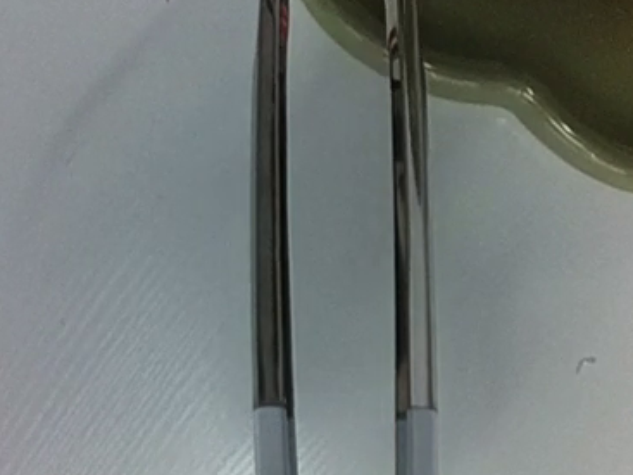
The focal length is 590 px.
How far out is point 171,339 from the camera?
220mm

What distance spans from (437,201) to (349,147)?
1.55 inches

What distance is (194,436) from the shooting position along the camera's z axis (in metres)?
0.217

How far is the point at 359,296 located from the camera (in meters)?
0.220

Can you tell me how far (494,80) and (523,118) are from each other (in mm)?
20

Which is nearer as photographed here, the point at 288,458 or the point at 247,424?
the point at 288,458

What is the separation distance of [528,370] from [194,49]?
184 millimetres

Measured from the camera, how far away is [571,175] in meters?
0.223

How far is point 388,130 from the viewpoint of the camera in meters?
0.225

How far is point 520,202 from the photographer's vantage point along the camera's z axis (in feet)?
0.728

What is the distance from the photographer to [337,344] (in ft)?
0.718

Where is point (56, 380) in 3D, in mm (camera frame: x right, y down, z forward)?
(-106, 57, 220)

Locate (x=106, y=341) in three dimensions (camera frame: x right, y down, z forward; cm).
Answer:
(-8.3, 4.0, 22.0)

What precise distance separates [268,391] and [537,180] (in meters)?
0.176

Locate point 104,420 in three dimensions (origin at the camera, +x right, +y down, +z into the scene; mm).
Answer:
(-85, 72, 218)

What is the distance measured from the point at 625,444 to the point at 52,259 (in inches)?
9.69

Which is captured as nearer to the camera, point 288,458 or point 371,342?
point 288,458

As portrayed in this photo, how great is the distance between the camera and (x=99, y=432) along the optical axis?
218 mm

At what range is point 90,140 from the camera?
0.227 m

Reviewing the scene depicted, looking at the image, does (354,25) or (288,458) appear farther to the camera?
(354,25)

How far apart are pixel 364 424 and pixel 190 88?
147 millimetres
